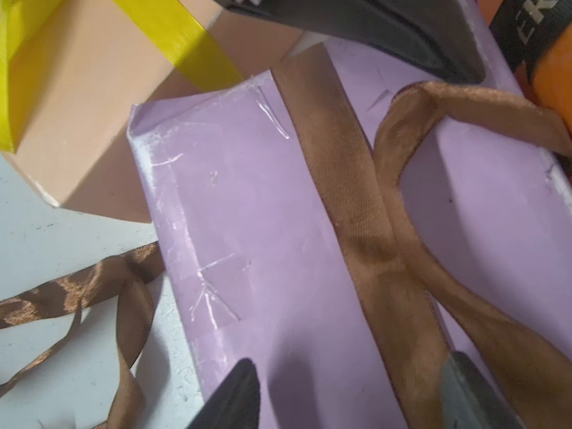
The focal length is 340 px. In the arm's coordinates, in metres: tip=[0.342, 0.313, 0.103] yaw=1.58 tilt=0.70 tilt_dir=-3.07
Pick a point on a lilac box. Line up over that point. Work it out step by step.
Lilac box: at (268, 302)
Where the gripper would land: (322, 369)
Error right in the image ~ -0.017 m
Error up in the image ~ 0.016 m
Image right, in the arm's axes = (cos(yaw), sin(yaw)) = (cos(1.58), sin(1.58)) = (-0.009, 1.000)
Image up, in the arm's axes = (-sin(yaw), cos(yaw)) = (-1.000, -0.009)
Move = error right * image right + error up * image up = -0.017 * (-0.009, 1.000) + 0.016 * (-1.000, -0.009) = (-0.016, -0.017) m
New position = tip + move = (0.342, 0.313) + (-0.016, -0.017) = (0.326, 0.296) m
Length of the move = sqrt((-0.016)**2 + (-0.017)**2) = 0.023 m
Lined up to begin with (within 0.02 m)? 0.023 >= 0.02, so no
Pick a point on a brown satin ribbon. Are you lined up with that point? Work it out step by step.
Brown satin ribbon: at (121, 274)
Where the gripper would land: (322, 369)
Error right in the image ~ -0.115 m
Error up in the image ~ 0.020 m
Image right, in the arm's axes = (cos(yaw), sin(yaw)) = (cos(1.58), sin(1.58)) = (-0.009, 1.000)
Image up, in the arm's axes = (-sin(yaw), cos(yaw)) = (-1.000, -0.009)
Move = error right * image right + error up * image up = -0.115 * (-0.009, 1.000) + 0.020 * (-1.000, -0.009) = (-0.019, -0.115) m
New position = tip + move = (0.342, 0.313) + (-0.019, -0.115) = (0.323, 0.198) m
Length of the move = sqrt((-0.019)**2 + (-0.115)**2) = 0.117 m
Lined up (within 0.02 m)? 0.117 >= 0.02, so no
